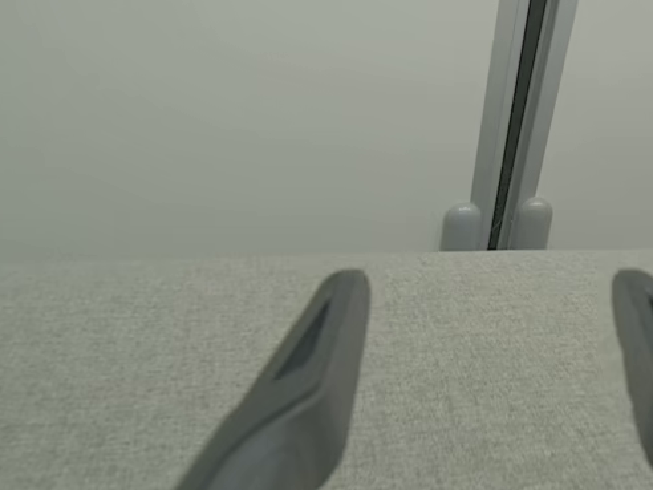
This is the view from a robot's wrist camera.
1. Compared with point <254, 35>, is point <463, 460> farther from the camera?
no
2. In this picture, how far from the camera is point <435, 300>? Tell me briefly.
Point <435, 300> sits about 28.4 cm away.
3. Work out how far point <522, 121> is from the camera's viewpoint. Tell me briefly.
Close to 64.2 cm.
